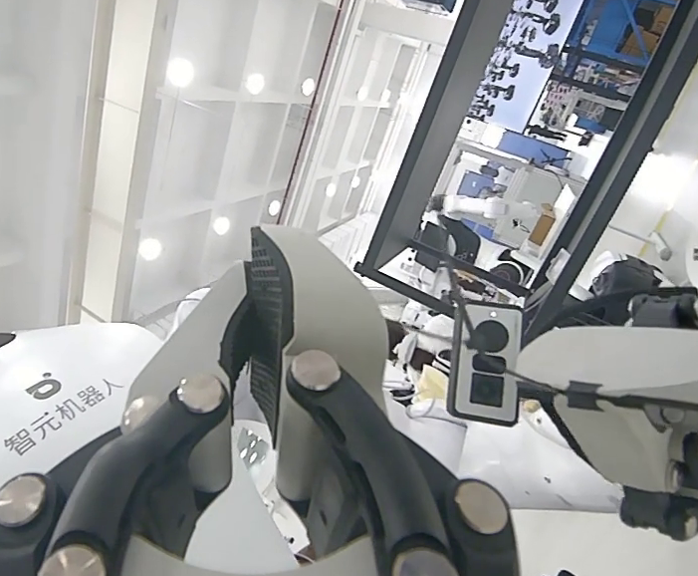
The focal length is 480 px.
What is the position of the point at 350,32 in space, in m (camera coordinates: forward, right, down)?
(4.509, 0.036, -2.460)

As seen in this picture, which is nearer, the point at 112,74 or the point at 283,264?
the point at 283,264

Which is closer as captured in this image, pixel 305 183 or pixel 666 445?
pixel 666 445

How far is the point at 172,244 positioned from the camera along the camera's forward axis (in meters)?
4.241

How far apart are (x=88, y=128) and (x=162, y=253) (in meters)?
1.423

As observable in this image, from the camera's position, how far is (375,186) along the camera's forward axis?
6.184m

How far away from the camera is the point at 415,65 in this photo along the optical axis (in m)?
5.549

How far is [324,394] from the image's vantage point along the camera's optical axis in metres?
0.083

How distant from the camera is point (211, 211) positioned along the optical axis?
451.4 centimetres

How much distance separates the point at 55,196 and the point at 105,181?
15.93 inches

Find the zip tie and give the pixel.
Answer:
[571, 395]

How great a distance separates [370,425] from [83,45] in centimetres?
375.7

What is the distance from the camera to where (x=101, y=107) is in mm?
3036

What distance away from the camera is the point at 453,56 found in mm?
838

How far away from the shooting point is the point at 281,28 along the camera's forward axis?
4100 mm

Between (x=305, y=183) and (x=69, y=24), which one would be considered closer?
(x=69, y=24)

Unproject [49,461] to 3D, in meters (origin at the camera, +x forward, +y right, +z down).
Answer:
(0.251, -0.163, 0.098)
